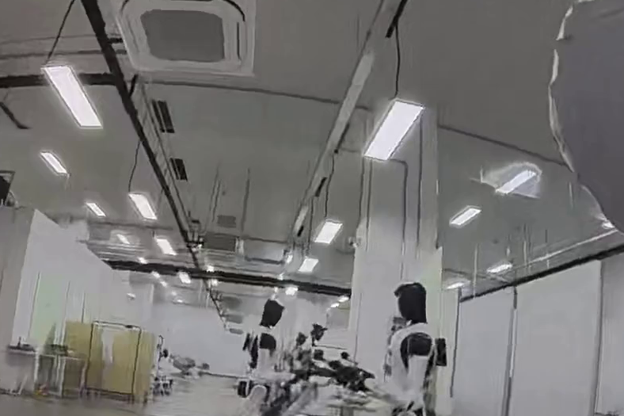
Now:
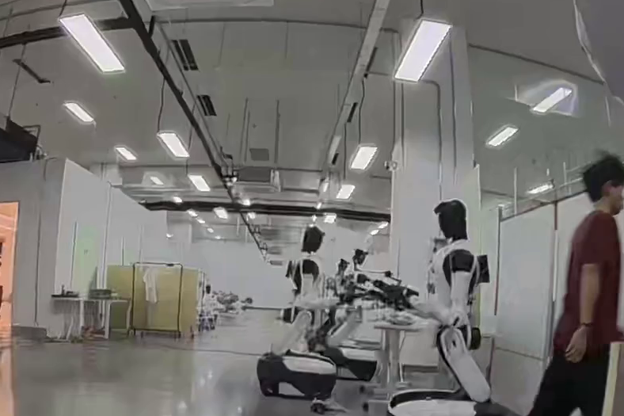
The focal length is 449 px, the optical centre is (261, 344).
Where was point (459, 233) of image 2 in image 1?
[418, 316]
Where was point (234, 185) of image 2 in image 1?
[198, 251]
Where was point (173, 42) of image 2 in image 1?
[152, 103]
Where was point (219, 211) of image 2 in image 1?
[183, 276]
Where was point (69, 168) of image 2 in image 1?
[37, 218]
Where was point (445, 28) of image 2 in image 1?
[417, 110]
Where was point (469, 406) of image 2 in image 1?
out of view
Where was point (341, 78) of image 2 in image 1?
[312, 152]
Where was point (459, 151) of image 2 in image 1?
[423, 231]
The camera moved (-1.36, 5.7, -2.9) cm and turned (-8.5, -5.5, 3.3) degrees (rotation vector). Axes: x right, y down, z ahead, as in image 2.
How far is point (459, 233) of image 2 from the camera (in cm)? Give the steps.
Match in image 1: (418, 316)
Lens distortion: too large to triangulate
Estimated depth ≈ 246.4 cm
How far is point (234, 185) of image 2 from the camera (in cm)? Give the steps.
Match in image 1: (198, 251)
Lens distortion: too large to triangulate
Estimated depth ≈ 825.0 cm
